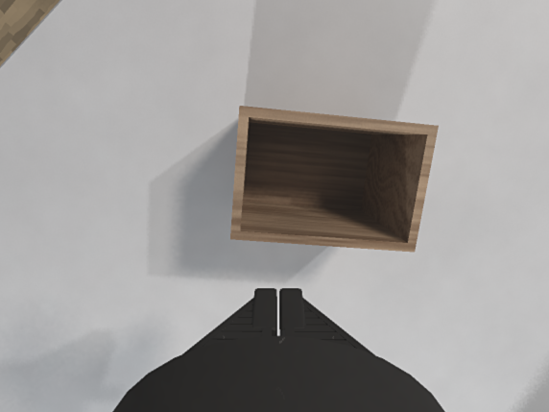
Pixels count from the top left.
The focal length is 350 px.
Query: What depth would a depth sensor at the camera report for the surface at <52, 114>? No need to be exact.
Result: 23 centimetres.
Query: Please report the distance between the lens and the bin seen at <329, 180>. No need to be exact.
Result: 25 centimetres.
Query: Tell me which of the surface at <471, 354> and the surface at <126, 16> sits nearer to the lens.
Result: The surface at <126, 16>.
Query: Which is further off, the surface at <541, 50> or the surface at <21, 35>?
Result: The surface at <21, 35>.
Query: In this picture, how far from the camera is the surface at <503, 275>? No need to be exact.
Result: 28 centimetres.
